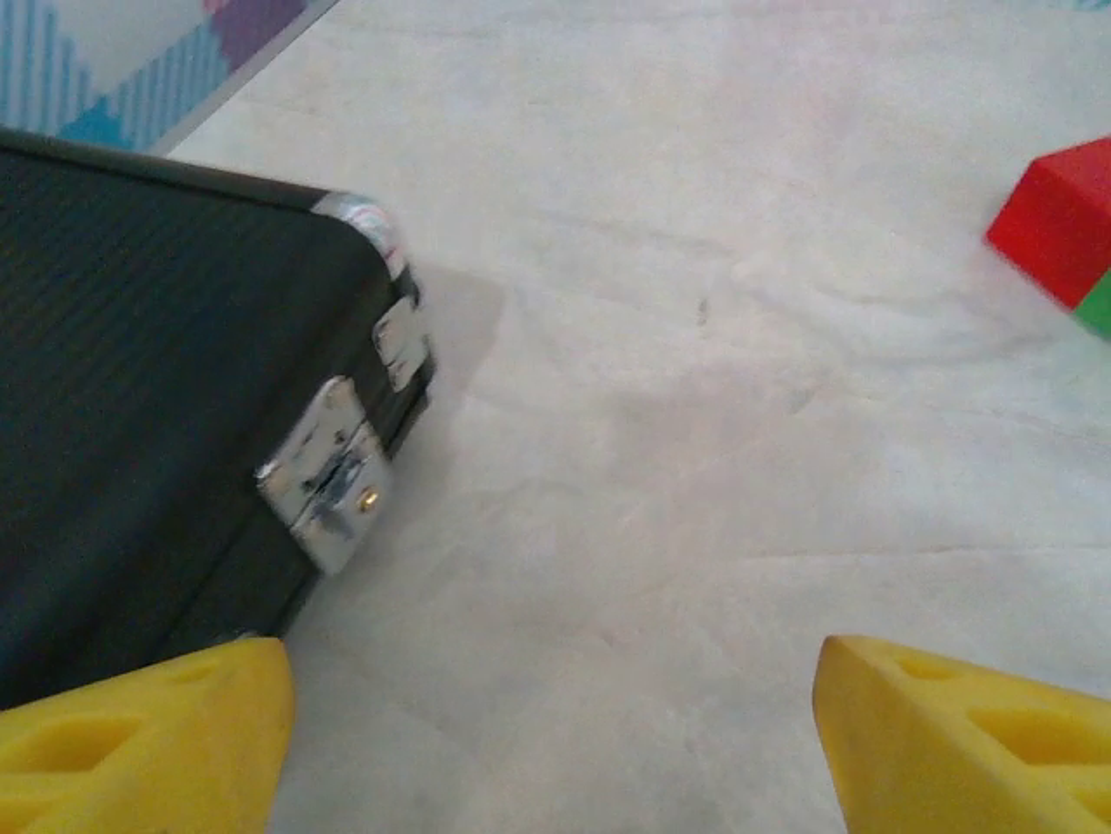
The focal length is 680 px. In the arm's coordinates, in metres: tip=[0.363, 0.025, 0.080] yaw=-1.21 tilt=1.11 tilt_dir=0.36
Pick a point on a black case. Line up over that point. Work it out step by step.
Black case: at (157, 417)
Going straight down, the gripper lands at: (551, 767)
Error right in the image ≈ -0.064 m
Error up in the image ≈ 0.040 m
Image right, in the arm's axes = (cos(yaw), sin(yaw)) = (cos(-1.21), sin(-1.21)) = (0.353, -0.936)
Image up, in the arm's axes = (-sin(yaw), cos(yaw)) = (0.936, 0.353)
Move = error right × image right + error up × image up = -0.064 × (0.353, -0.936) + 0.040 × (0.936, 0.353) = (0.015, 0.074) m
Goal = tip + move = (0.363, 0.025) + (0.015, 0.074) = (0.378, 0.099) m
Distance to move = √(0.015² + 0.074²) = 0.076 m
Lined up to begin with (within 0.02 m)? 0.076 ≥ 0.02, so no
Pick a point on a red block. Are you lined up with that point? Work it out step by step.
Red block: at (1063, 218)
Going straight down, the gripper lands at: (551, 767)
Error right in the image ≈ 0.157 m
Error up in the image ≈ 0.143 m
Image right, in the arm's axes = (cos(yaw), sin(yaw)) = (cos(-1.21), sin(-1.21)) = (0.353, -0.936)
Image up, in the arm's axes = (-sin(yaw), cos(yaw)) = (0.936, 0.353)
Move = error right × image right + error up × image up = 0.157 × (0.353, -0.936) + 0.143 × (0.936, 0.353) = (0.189, -0.096) m
Goal = tip + move = (0.363, 0.025) + (0.189, -0.096) = (0.552, -0.071) m
Distance to move = √(0.189² + (-0.096)²) = 0.212 m
Lined up (within 0.02 m)? 0.212 ≥ 0.02, so no
